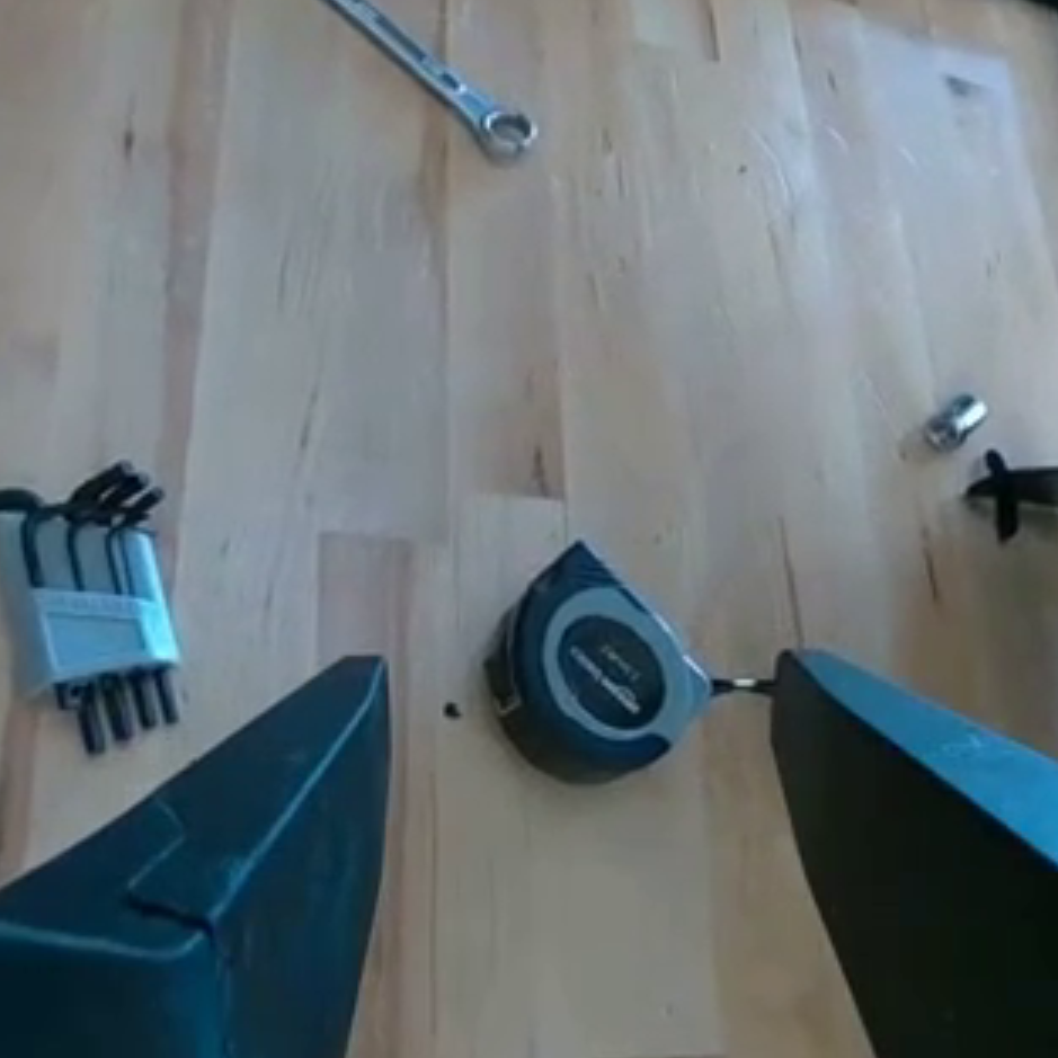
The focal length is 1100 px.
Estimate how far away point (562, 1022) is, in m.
0.323
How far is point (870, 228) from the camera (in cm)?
49.4
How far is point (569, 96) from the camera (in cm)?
46.6
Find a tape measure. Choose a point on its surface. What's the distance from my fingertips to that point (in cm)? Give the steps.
Where the fingertips would meet: at (593, 697), depth ≈ 10.9 cm
Tape measure: at (596, 681), depth ≈ 33.1 cm
Forward = object depth - fingertip depth = 33.1 - 10.9 = 22.2 cm
Right of the fingertips ≈ 2.2 cm
Down from the fingertips ≈ 3.3 cm
Straight-line distance = sqrt(forward^2 + right^2 + down^2) = sqrt(22.2^2 + 2.2^2 + 3.3^2) = 22.6 cm
